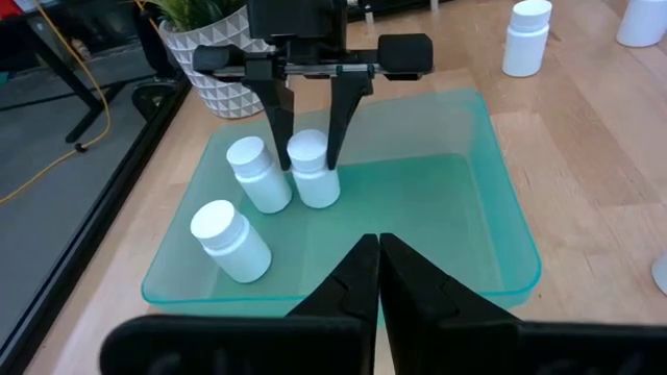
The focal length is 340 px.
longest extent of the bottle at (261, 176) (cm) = 7.7
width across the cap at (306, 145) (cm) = 3.1
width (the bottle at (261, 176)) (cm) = 3.6
